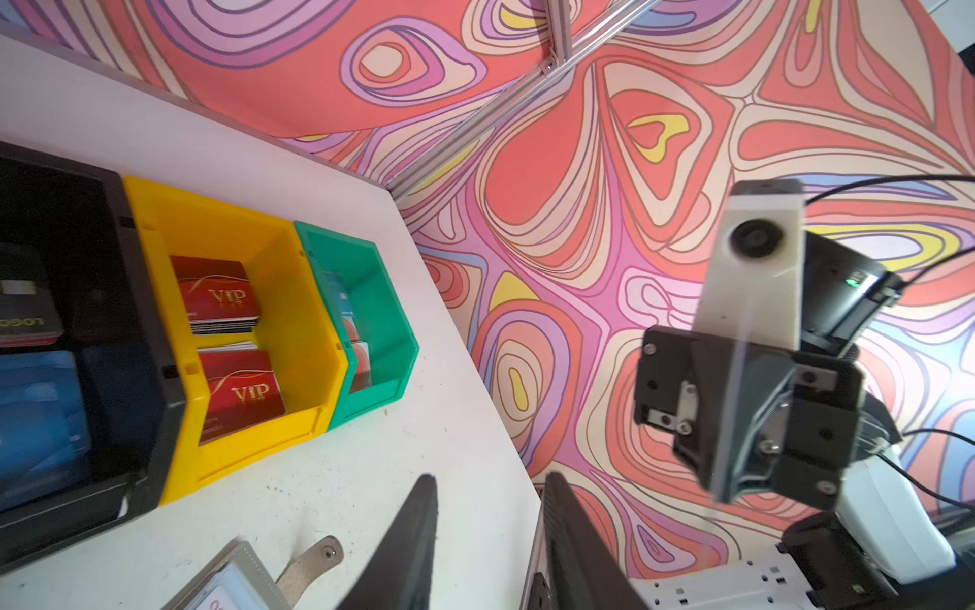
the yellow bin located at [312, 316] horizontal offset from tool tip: 15.4cm to the left
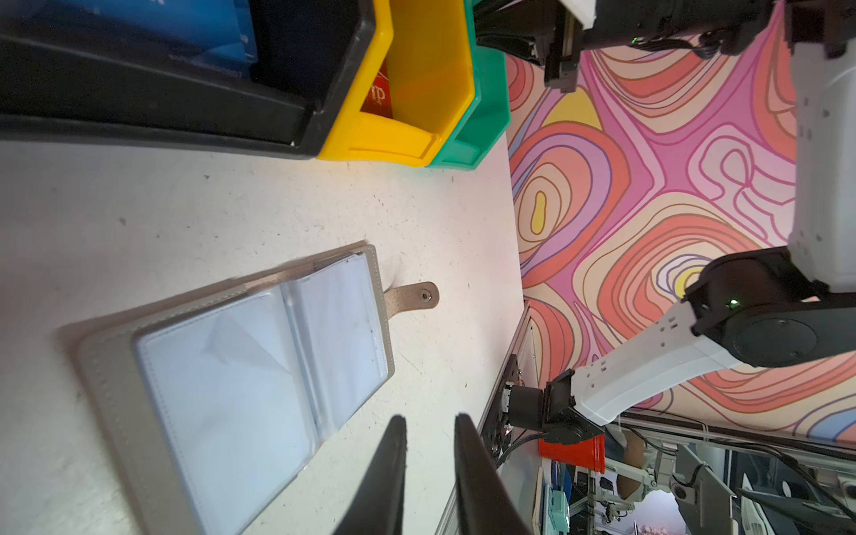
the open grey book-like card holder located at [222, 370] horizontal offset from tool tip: 9.3cm to the left
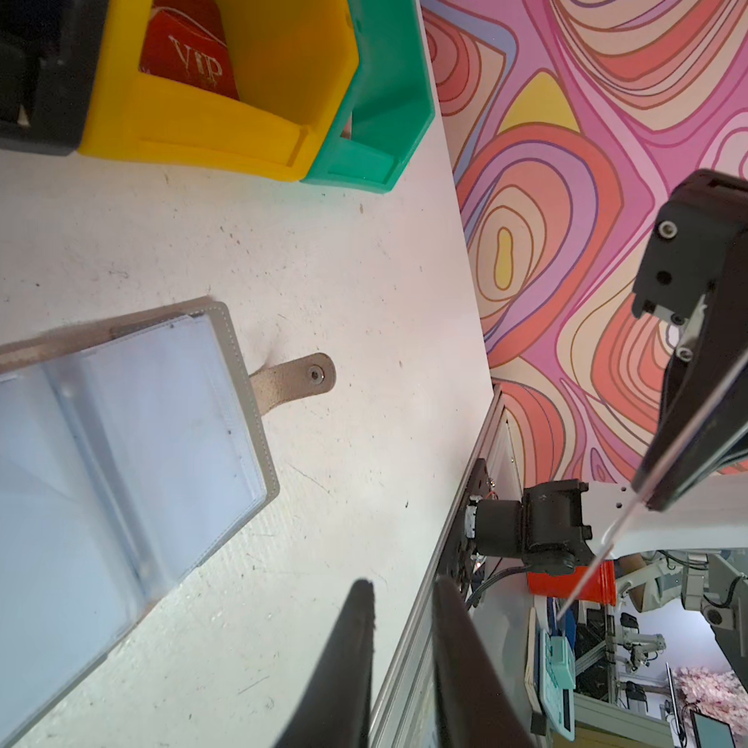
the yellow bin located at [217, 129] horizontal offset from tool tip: 7.6cm to the left
